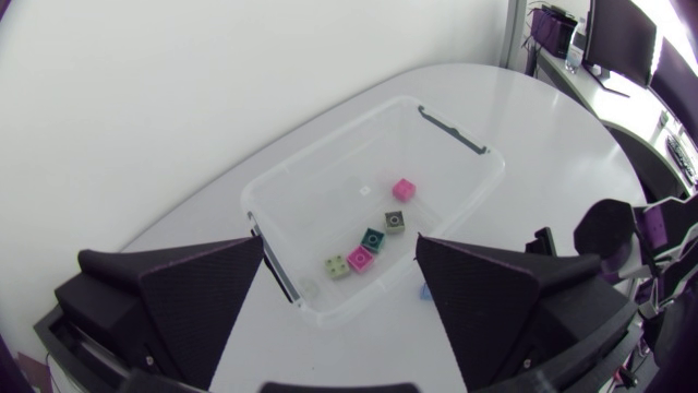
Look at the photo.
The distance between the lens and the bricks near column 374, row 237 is 0.38 m.
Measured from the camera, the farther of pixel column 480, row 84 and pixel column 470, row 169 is pixel column 480, row 84.
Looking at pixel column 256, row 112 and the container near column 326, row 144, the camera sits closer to the container near column 326, row 144.
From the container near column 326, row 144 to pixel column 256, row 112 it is 0.30 m.
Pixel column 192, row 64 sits 0.38 m from the camera.
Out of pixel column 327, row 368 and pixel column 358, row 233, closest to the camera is pixel column 327, row 368.
